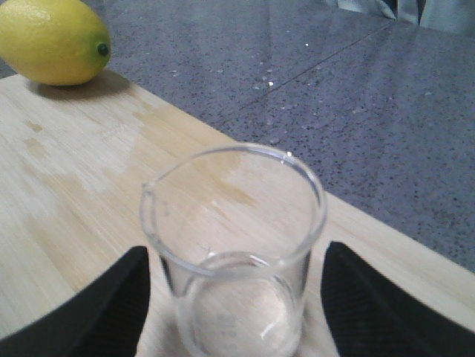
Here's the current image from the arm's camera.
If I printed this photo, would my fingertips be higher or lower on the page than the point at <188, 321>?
higher

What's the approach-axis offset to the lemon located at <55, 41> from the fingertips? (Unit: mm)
around 147 millimeters

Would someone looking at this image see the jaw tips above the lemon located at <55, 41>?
no

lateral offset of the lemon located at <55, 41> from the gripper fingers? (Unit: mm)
115 millimeters left

